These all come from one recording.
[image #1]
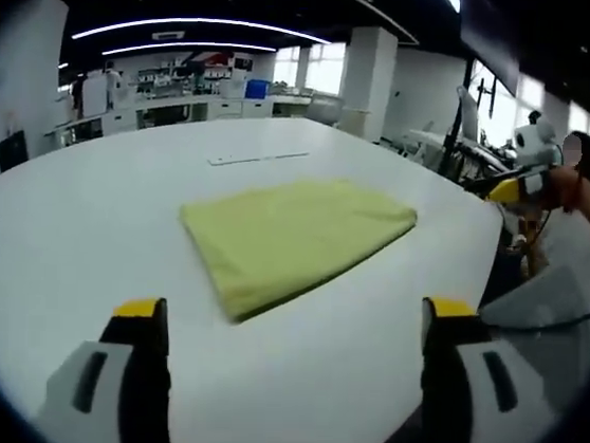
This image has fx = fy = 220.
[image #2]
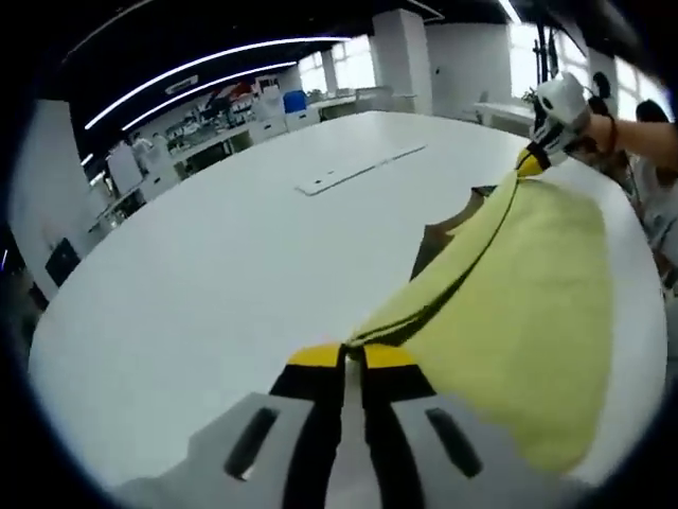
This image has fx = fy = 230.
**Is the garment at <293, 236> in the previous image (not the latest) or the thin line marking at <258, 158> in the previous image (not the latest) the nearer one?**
The garment

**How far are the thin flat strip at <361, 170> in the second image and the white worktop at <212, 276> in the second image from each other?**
0.279m

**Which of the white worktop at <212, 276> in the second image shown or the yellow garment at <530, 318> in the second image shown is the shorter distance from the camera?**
The yellow garment

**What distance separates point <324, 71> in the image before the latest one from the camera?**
5.033m

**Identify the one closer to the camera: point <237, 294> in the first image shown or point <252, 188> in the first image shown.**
Point <237, 294> in the first image shown

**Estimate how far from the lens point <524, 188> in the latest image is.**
0.240m

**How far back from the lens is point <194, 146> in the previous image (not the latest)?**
0.614m

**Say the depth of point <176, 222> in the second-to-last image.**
0.308m

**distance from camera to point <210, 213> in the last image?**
0.336m

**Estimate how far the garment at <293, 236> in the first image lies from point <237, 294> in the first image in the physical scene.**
0.128m

